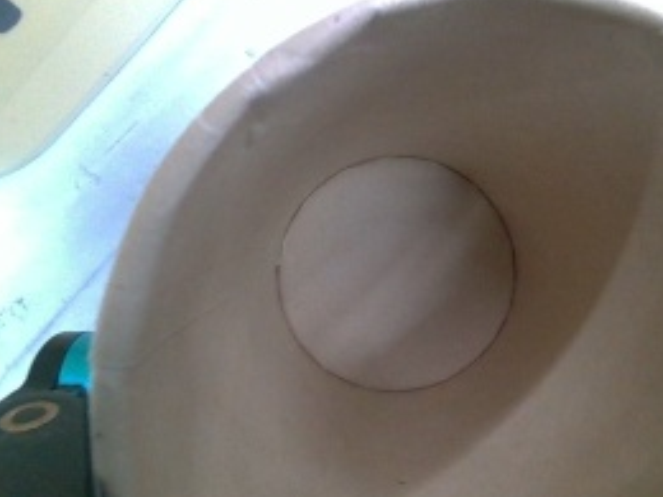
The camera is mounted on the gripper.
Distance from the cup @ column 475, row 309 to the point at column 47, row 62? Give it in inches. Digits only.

3.4

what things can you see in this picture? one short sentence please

there's a big round brownish container seen from inside, a dark part with a teal bit and a tan ring, a pale surface, and a yellowish thing with a dark spot in the corner.

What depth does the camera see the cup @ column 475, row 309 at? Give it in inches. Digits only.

4.3

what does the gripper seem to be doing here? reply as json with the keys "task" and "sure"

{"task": "reaching for or handling a round container, seen from above", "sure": false}

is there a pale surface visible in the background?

yes, at the upper left

